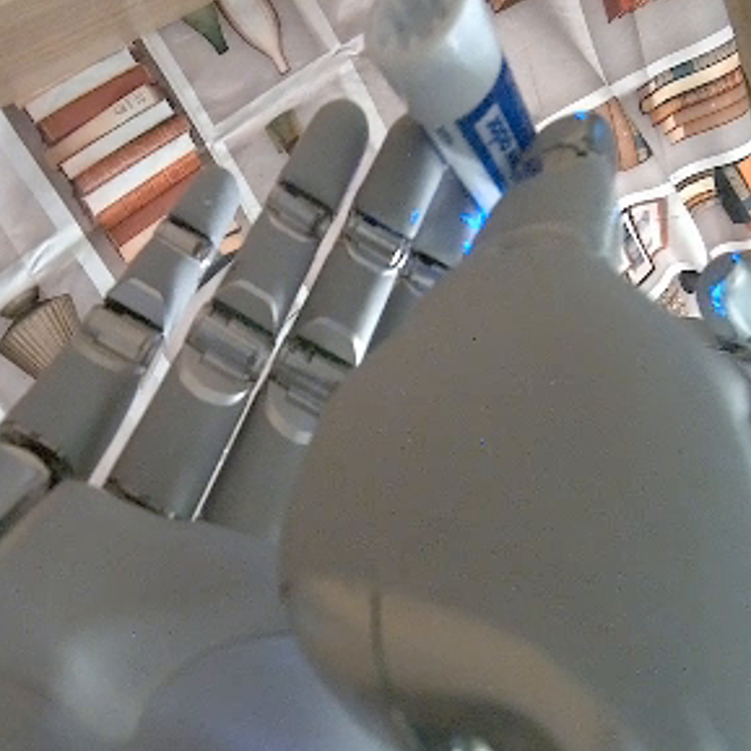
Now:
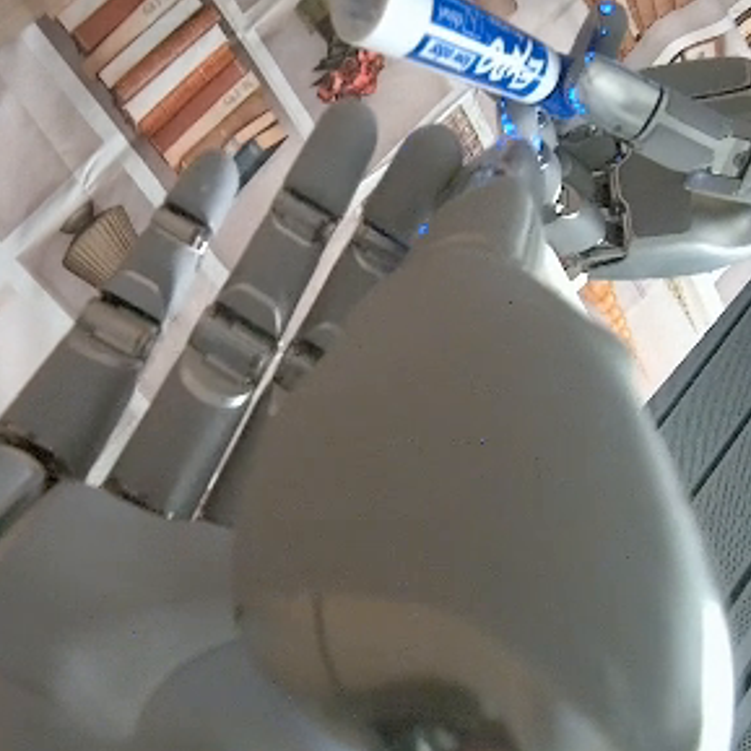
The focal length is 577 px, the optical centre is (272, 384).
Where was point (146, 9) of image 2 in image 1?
[117, 110]
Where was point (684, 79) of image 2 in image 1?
moved
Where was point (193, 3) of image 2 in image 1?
[165, 111]
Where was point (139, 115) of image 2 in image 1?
[97, 208]
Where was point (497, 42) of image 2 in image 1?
moved
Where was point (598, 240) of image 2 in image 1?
hidden
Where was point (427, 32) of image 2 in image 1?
moved
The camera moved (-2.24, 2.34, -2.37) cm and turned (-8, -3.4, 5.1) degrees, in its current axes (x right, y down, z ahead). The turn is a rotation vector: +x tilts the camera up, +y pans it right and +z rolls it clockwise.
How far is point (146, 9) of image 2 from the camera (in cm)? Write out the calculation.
In image 1: (117, 110)
Lens distortion: small, but non-square pixels can throw off triangulation
Estimated depth ~ 55.0 cm
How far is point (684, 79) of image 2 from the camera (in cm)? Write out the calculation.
In image 1: it moved, so can't triangulate
Estimated depth ~ 25.9 cm
